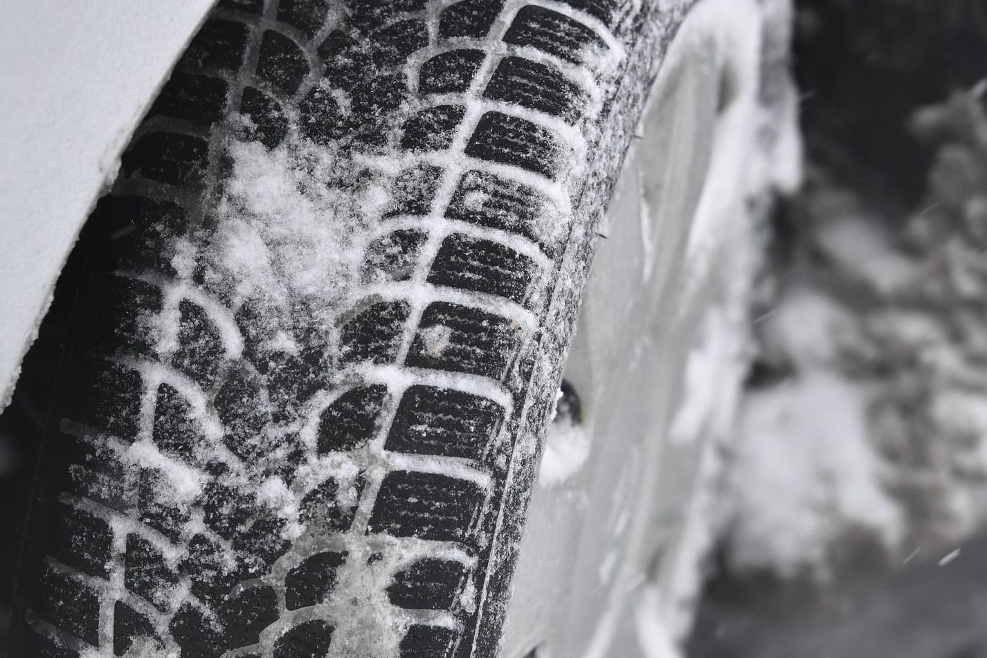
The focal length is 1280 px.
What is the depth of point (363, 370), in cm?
44.4
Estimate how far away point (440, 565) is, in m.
0.446
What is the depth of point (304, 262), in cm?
44.5
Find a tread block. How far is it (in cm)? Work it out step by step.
Position in the image: (444, 423)
Endpoints: (392, 423), (502, 422)
Span in pixels = √((502 − 392)² + (423 − 422)²) = 110 px
Real span ≈ 3.8 cm
Depth = focal length × real span / span in pixels = 1280 × 3.8 / 110 = 44.2 cm
